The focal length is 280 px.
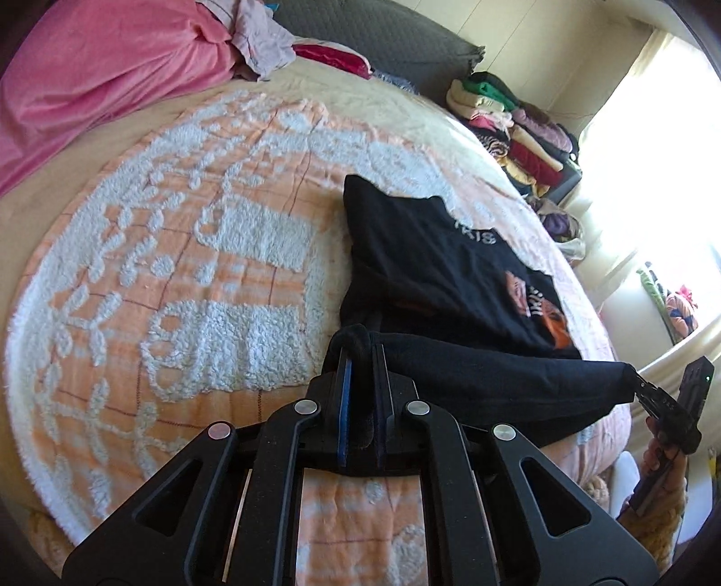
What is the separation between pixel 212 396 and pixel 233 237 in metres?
0.133

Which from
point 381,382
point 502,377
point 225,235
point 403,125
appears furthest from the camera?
point 403,125

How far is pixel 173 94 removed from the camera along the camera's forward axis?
34.1 cm

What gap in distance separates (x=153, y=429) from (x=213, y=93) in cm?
58.3

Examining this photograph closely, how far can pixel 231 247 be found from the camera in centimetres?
20.7

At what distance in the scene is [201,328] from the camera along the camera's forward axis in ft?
0.508

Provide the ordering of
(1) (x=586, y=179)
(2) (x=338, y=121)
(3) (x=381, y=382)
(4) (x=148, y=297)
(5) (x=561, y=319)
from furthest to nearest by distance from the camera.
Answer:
(1) (x=586, y=179) → (2) (x=338, y=121) → (5) (x=561, y=319) → (4) (x=148, y=297) → (3) (x=381, y=382)

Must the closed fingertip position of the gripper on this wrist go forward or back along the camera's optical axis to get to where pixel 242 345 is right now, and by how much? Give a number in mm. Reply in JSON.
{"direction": "forward", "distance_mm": 31}

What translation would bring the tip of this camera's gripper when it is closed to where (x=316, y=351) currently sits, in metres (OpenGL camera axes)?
(-0.029, -0.009, -0.054)

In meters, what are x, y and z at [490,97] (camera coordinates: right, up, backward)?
(0.831, 1.212, -1.318)

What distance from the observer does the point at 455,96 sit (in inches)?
59.65

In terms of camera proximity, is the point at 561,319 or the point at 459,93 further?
the point at 459,93

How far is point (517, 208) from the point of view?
2.274 ft

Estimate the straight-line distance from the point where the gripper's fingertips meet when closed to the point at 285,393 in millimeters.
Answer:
59

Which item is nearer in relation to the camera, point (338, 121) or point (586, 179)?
point (338, 121)

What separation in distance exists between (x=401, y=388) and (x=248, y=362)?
107 millimetres

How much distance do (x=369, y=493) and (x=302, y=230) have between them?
0.223 metres

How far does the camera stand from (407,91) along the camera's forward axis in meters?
1.374

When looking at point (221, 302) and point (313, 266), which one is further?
point (313, 266)

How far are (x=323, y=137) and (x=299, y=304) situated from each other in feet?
1.081

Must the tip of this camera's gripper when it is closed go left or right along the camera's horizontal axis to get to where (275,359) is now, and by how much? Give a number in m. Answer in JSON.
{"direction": "left", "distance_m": 0.053}

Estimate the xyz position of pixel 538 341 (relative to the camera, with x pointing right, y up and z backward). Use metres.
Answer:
(0.216, -0.065, -0.281)

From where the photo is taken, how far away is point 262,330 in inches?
6.87

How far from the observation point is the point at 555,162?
4.724 feet

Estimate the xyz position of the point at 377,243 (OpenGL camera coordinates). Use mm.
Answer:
(16, 40, -251)

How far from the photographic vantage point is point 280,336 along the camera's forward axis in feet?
0.588

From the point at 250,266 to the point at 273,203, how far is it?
0.278 ft
